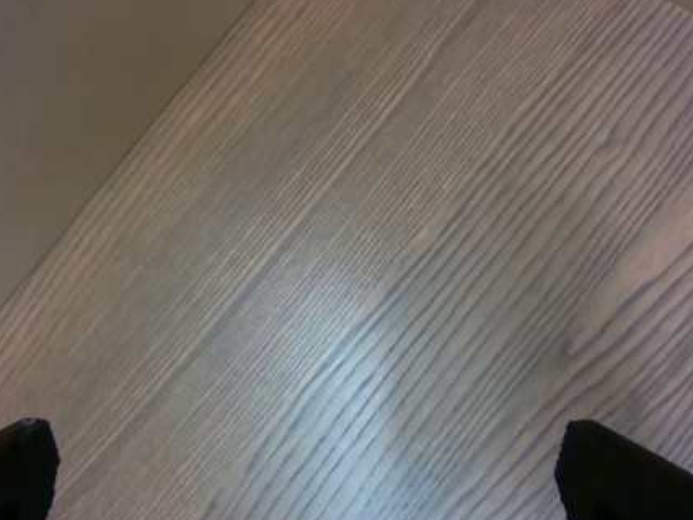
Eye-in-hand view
**Question:** From the camera, how far is point (121, 400)?
**Answer:** 41.1 cm

**Question:** Say how far point (522, 453) is from point (519, 85).
**Answer:** 26.8 cm

**Question:** Tell me the distance from the camera to point (519, 85).
**Answer:** 41.5 cm

**Question:** What's the distance between point (516, 385) and point (121, 400)?
**Answer:** 30.0 cm

**Question:** I'd like the distance from the camera to point (194, 460).
**Answer:** 39.2 cm

**Question:** Need depth of point (586, 268) from the camera.
**Answer:** 38.0 cm

